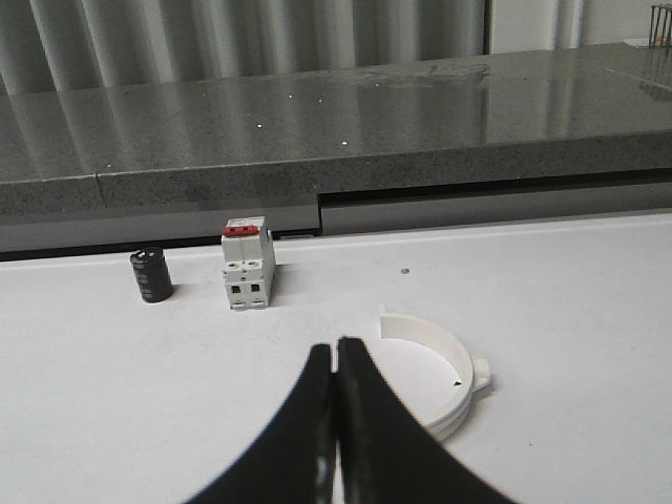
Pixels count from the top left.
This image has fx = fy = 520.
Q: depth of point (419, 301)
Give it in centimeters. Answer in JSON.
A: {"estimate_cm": 46.3}
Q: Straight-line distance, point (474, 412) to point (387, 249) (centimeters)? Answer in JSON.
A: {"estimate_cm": 23.8}
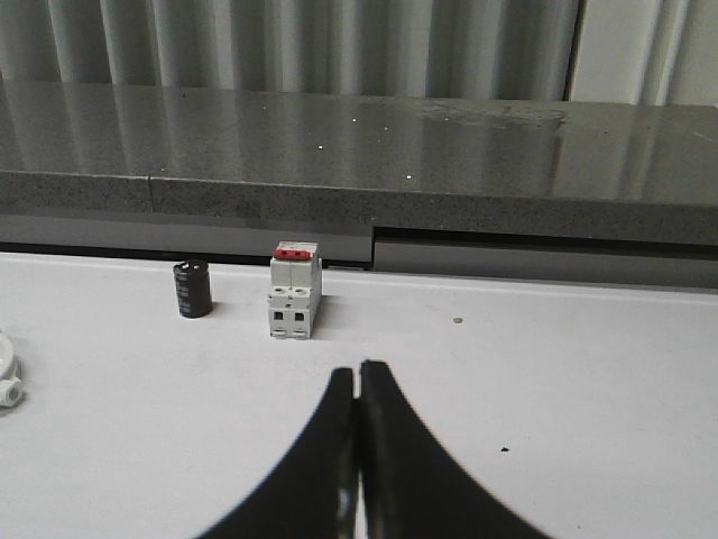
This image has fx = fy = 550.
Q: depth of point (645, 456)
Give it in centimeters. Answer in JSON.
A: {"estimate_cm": 36.2}
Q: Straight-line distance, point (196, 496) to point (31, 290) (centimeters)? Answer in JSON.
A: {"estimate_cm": 32.9}
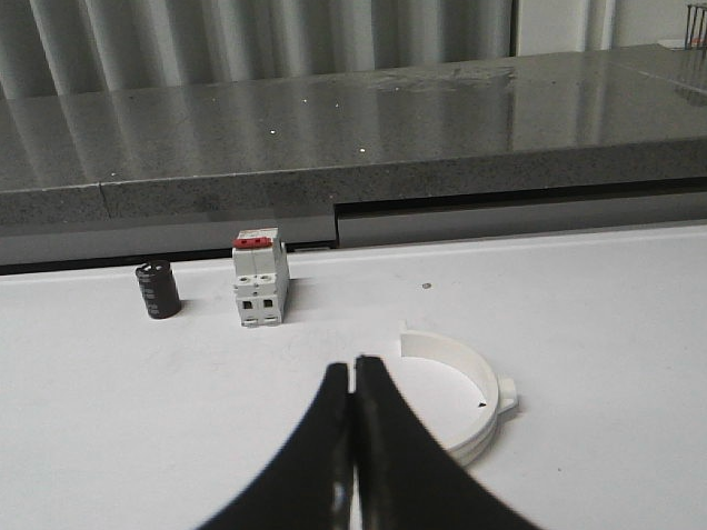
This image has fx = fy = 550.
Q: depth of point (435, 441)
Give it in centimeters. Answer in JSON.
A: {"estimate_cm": 8.2}
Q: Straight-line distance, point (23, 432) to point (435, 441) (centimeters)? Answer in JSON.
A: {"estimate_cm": 39.5}
